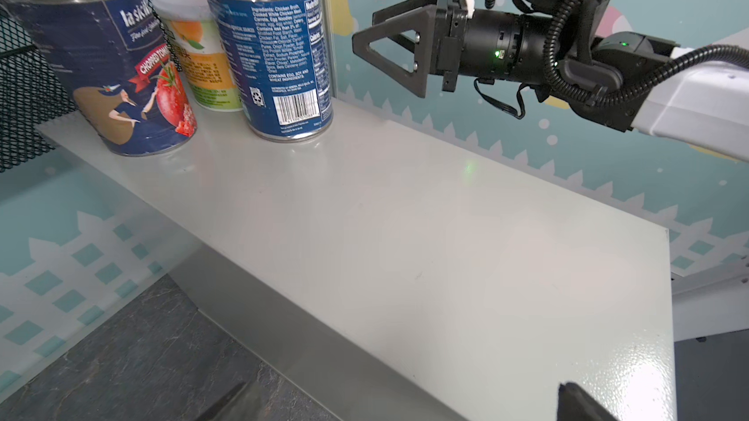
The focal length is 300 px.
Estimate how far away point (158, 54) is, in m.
0.239
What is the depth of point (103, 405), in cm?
43.9
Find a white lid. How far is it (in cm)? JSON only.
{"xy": [180, 2], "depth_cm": 25.1}
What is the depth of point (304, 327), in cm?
20.7
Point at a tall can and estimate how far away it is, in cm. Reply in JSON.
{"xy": [266, 8], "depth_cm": 21.1}
